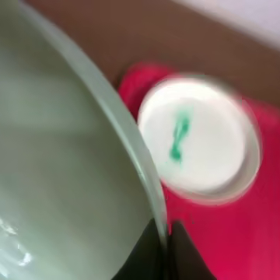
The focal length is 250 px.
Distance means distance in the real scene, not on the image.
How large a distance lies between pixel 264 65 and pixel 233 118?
0.604ft

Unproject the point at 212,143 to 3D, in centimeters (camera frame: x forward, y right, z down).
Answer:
(36.8, 10.9, 0.5)

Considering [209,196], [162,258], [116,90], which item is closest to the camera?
[162,258]

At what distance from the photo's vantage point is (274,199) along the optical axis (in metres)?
0.35

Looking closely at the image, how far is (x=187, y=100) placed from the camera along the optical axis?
1.266ft

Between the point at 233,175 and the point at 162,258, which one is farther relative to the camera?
the point at 233,175

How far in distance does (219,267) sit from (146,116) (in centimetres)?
21.1

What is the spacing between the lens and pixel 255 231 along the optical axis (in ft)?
1.07

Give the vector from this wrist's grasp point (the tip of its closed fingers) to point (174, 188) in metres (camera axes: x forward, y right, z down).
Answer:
(0.226, 0.035, 0.028)

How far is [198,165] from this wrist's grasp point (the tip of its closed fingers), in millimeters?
263

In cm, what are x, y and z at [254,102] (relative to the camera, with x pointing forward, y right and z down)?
(41.8, 19.7, -6.5)

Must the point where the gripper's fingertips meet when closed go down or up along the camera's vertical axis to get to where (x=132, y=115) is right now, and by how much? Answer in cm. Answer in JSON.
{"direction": "up", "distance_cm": 6.9}

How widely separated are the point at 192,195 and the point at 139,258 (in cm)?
27.2

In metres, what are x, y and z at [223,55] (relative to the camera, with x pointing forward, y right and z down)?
(0.466, 0.158, -0.163)

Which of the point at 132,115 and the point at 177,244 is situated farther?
the point at 132,115

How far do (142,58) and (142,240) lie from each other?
0.37 meters

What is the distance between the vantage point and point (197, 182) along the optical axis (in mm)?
336

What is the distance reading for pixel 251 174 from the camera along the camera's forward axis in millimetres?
345

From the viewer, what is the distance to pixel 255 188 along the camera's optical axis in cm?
35.6

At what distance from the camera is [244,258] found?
1.008 ft

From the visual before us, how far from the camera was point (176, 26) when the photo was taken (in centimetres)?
46.6

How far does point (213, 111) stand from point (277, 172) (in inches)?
5.48

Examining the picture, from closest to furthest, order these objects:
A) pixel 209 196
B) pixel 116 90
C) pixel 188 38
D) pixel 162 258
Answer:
pixel 162 258 < pixel 209 196 < pixel 116 90 < pixel 188 38

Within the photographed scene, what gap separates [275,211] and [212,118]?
0.17m

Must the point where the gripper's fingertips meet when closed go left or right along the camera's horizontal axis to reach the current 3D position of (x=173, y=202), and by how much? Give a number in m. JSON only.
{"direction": "right", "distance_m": 0.033}

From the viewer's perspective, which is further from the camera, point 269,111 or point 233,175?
point 269,111

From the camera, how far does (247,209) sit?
33.8 centimetres
